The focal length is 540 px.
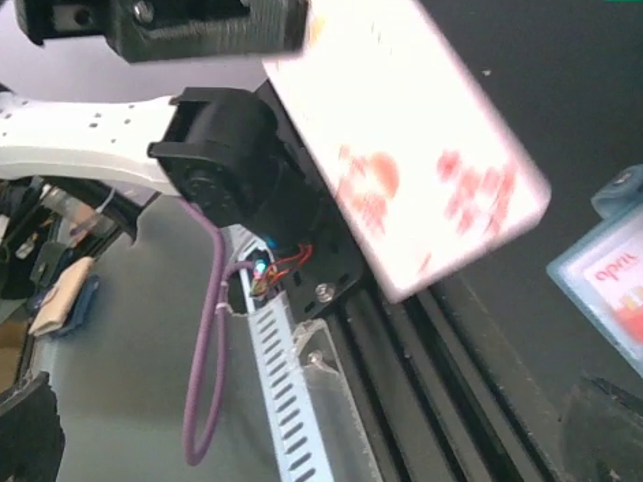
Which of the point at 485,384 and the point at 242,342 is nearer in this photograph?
the point at 485,384

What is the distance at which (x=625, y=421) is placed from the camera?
79mm

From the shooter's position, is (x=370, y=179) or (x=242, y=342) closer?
(x=370, y=179)

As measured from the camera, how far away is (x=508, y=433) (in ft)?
0.909

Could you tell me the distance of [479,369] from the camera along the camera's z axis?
30.4 centimetres

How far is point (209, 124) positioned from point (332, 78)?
0.819ft

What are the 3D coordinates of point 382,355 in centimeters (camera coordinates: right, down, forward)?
(3.9, 7.4, 35.0)

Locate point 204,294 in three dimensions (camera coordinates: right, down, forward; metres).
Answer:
(-0.118, 0.053, 0.533)

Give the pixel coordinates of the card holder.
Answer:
[627,195]

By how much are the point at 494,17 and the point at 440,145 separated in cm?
39.1

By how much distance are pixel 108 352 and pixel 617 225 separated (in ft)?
1.767

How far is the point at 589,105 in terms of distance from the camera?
13.51 inches

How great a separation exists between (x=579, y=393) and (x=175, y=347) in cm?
47.4

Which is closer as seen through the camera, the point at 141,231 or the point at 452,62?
the point at 452,62

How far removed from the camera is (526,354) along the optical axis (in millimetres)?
290

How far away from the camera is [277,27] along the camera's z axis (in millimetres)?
142

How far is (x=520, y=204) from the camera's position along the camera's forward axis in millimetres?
108

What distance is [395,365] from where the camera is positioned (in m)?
0.337
